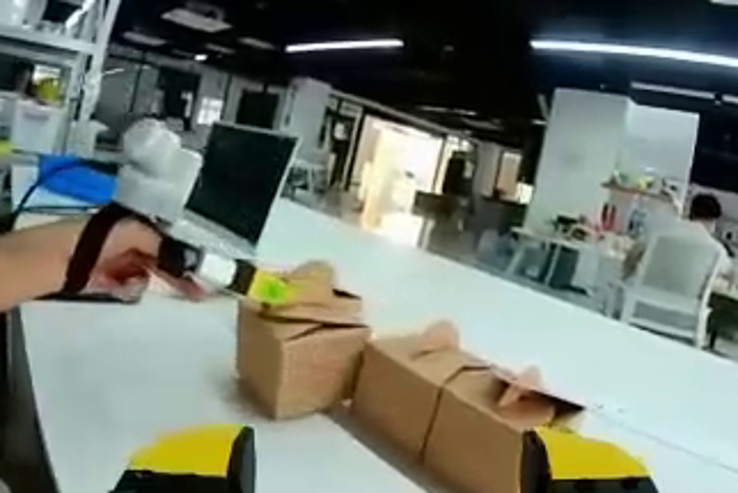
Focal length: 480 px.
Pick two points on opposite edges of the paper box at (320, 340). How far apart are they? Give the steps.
Physical size ≈ 11.8 cm
Opposite edges: (239, 340), (365, 340)
Size in pixels = 365 − 239 = 126 px
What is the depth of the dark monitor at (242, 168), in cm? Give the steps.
Physical size ≈ 21.4 cm
Opposite edges: (222, 225), (256, 130)
Size in pixels = √((256 − 222)² + (225 − 130)²) = 101 px
Distance from the camera = focal length × physical size ÷ size in pixels = 480 × 21.4 ÷ 101 = 101.7 cm
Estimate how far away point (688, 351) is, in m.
0.890
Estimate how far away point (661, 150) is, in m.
3.696
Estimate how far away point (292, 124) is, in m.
5.292
